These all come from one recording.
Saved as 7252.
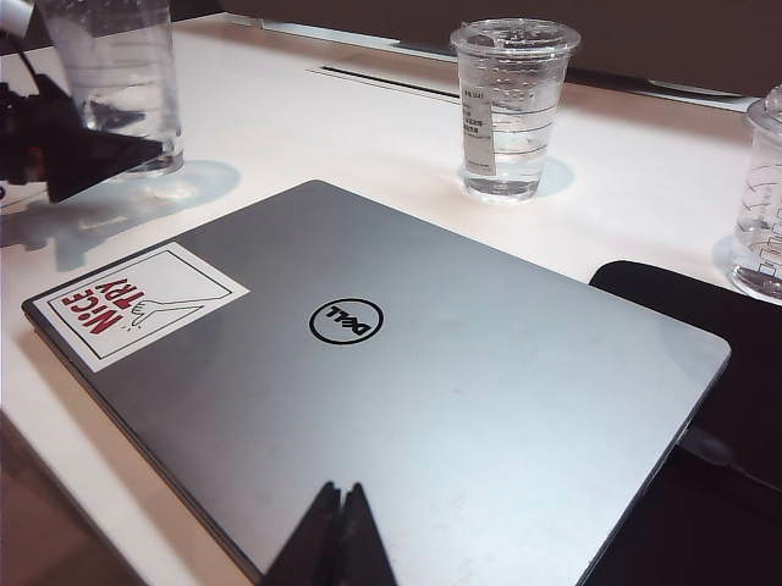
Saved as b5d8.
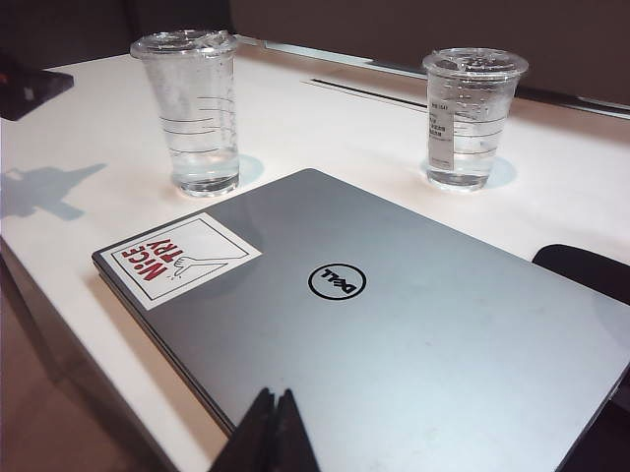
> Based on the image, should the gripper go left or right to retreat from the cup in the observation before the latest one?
right
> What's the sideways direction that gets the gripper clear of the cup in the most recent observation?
left
